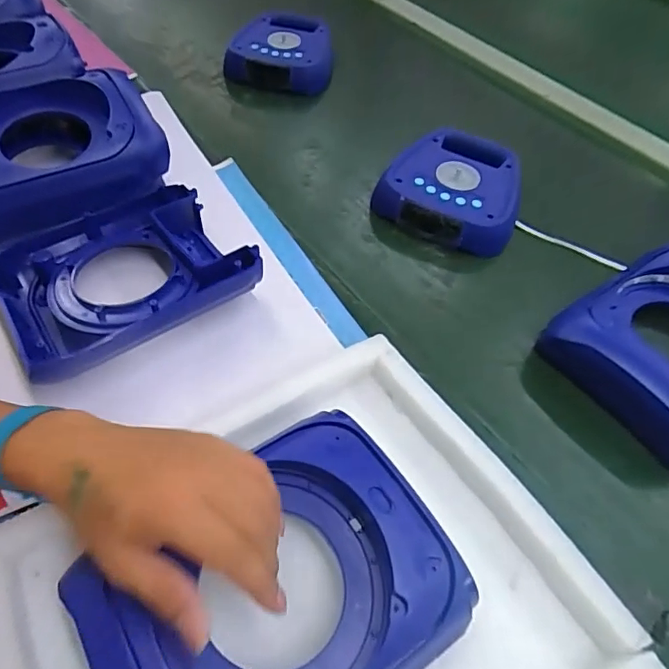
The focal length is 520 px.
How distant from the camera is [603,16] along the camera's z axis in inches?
55.57

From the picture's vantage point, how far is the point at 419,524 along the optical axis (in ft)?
1.152

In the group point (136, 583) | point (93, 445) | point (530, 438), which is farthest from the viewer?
point (530, 438)

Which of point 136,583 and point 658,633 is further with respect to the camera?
point 658,633

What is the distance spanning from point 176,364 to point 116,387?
5.6cm

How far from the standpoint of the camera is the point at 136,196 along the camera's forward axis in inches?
20.94

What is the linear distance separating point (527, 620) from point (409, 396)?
17.1 centimetres

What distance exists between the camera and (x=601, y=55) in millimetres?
1461

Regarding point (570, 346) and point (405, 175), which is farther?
point (405, 175)

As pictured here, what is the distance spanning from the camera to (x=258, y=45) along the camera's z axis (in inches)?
30.52

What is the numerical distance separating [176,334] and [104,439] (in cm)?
19.6

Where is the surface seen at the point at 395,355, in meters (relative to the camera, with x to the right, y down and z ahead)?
(0.050, 0.018, 0.466)

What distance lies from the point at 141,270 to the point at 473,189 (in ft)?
1.297

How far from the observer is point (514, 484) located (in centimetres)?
41.6

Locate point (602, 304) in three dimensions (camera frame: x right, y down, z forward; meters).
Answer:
(0.256, -0.031, 0.539)

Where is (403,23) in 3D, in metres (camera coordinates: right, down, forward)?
(0.123, -0.574, 0.951)

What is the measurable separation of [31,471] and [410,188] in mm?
488

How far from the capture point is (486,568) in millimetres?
405

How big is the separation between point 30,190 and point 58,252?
0.067 metres

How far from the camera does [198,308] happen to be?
0.452m

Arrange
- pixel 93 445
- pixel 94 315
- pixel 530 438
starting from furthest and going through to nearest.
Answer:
1. pixel 530 438
2. pixel 94 315
3. pixel 93 445

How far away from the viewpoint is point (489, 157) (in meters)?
0.657

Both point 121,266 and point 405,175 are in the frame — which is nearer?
point 121,266
